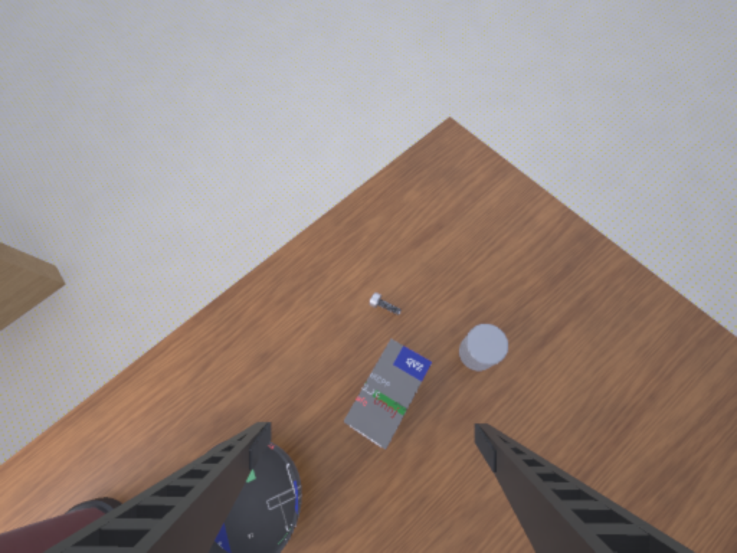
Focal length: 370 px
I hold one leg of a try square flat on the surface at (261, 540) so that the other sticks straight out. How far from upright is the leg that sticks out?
0°
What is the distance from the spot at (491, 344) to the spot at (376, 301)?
14.7 centimeters
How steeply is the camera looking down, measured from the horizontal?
69°
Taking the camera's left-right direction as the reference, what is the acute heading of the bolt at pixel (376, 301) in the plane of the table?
29°
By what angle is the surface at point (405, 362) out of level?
0°
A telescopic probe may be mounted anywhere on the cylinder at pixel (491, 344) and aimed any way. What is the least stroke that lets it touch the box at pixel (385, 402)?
3.8 centimeters
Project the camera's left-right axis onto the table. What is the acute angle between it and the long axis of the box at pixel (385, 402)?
59°
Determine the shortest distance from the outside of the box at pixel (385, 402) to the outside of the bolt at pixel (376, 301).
3.5 centimeters
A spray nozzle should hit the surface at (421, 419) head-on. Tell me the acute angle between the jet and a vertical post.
0°
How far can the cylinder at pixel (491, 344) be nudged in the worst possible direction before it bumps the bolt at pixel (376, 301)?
8.3 centimeters
